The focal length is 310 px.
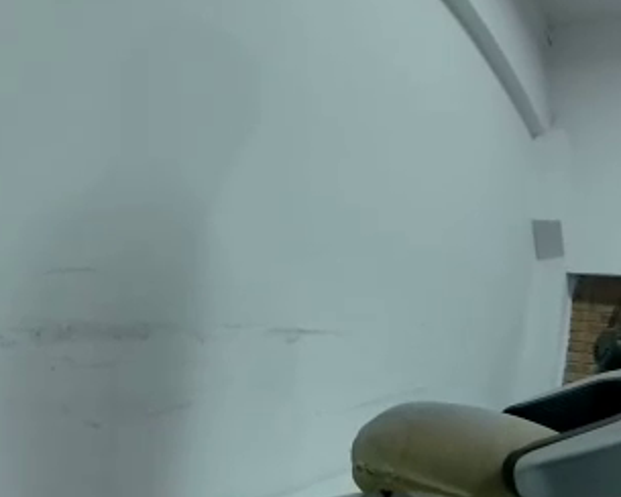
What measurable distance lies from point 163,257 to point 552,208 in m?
1.604

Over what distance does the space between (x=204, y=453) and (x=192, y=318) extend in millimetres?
186

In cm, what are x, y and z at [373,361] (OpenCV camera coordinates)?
(12.2, 22.2, 57.4)

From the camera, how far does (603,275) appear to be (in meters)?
1.114

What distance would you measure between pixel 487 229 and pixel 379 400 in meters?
0.713

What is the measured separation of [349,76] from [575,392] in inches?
25.07

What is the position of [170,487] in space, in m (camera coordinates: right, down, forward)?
(-0.206, 0.295, 0.321)

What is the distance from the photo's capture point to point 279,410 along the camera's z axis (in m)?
0.439

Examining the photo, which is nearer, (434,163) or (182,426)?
(182,426)

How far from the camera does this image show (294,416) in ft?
1.481

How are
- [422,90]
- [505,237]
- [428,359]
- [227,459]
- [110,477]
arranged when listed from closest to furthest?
[110,477]
[227,459]
[428,359]
[422,90]
[505,237]

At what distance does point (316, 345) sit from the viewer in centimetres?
49.7

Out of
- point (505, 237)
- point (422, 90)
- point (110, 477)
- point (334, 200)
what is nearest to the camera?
point (110, 477)

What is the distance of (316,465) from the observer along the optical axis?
45.7 centimetres

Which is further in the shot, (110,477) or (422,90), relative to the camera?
(422,90)

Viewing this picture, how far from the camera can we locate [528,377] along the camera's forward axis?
3.938ft

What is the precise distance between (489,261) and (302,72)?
2.670 feet

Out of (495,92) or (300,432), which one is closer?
(300,432)

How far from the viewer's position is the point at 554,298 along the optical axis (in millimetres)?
1224

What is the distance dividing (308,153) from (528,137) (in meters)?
1.410

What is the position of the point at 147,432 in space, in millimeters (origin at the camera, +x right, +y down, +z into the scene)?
(-215, 211, 328)

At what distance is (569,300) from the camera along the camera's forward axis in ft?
4.190

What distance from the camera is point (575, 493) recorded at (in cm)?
6.2
